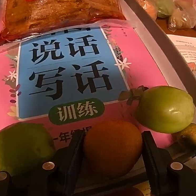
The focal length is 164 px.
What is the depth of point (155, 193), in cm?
6.8
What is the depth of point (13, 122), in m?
0.127
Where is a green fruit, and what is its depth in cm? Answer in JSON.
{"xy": [165, 108], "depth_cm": 12.0}
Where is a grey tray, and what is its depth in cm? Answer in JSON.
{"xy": [184, 75], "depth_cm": 16.8}
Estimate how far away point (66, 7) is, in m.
0.178
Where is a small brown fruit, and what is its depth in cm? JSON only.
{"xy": [190, 135], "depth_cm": 12.5}
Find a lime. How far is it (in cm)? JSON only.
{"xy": [19, 146], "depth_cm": 8.5}
